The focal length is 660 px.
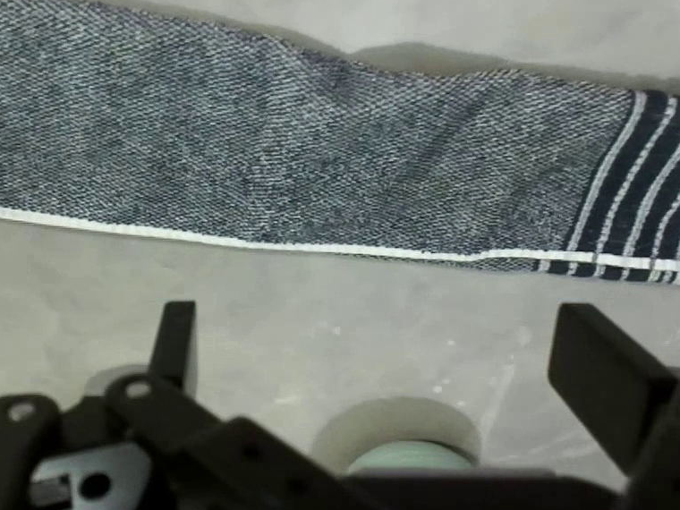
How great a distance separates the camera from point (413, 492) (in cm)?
9.5

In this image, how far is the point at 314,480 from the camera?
8.6cm

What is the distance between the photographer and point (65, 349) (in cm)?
53.3

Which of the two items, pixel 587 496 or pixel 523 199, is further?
pixel 523 199

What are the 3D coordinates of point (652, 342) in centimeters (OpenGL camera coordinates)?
(25.4, -7.2, -57.7)

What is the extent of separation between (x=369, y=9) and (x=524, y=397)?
0.371m

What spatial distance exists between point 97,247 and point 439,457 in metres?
0.357

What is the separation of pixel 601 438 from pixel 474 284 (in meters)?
0.384

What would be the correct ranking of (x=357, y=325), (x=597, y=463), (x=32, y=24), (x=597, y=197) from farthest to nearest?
(x=597, y=463) → (x=357, y=325) → (x=597, y=197) → (x=32, y=24)

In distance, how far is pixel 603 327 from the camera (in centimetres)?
15.0

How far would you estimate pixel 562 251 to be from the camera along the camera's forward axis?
491 mm

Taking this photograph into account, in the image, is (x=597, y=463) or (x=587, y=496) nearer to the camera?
(x=587, y=496)

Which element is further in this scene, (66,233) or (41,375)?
(41,375)

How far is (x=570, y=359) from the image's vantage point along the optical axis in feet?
0.527

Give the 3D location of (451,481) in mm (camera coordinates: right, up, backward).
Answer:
(16, -33, -98)

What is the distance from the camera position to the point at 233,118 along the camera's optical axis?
0.418 meters

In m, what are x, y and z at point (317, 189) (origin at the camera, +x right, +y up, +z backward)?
(-0.016, 0.044, -0.443)

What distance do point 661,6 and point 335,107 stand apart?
0.201 meters

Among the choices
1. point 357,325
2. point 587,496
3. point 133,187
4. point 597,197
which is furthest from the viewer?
point 357,325

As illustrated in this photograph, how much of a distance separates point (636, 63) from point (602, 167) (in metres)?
0.066

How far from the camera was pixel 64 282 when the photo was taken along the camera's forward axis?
49.4 centimetres

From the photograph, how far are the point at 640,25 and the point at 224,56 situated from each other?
0.830 feet

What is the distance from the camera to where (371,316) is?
1.764 feet
